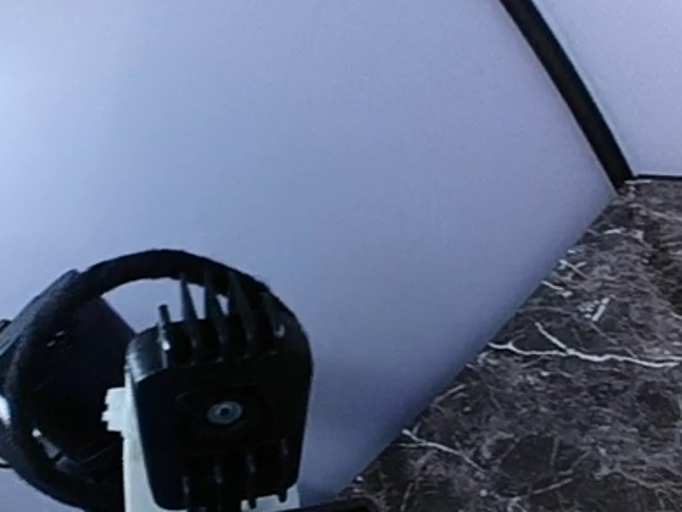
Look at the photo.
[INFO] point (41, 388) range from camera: 186 mm
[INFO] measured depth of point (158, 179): 649 mm
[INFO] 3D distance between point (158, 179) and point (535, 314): 496 mm
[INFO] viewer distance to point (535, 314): 756 mm
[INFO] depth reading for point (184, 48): 646 mm
